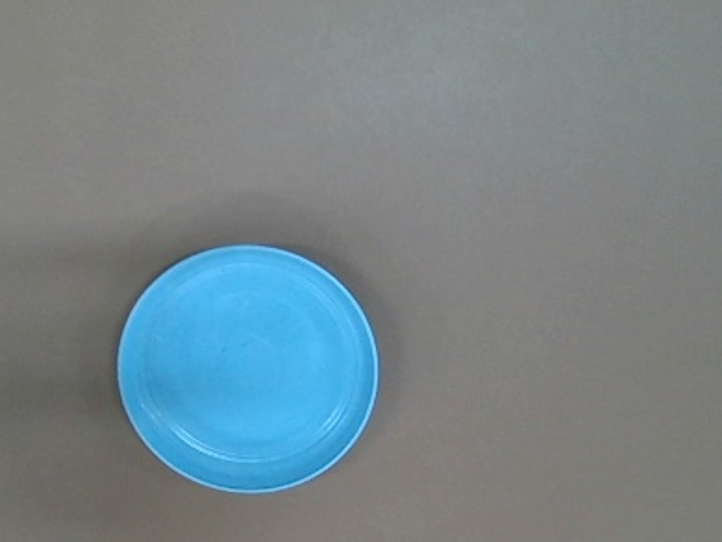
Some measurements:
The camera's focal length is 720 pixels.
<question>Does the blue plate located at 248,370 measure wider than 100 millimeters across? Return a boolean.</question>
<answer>True</answer>
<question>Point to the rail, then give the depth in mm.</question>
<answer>I don't see the rail anywhere in the frame.</answer>
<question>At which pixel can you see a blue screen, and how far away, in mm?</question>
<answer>I can't tell, because I don't see any blue screen.</answer>
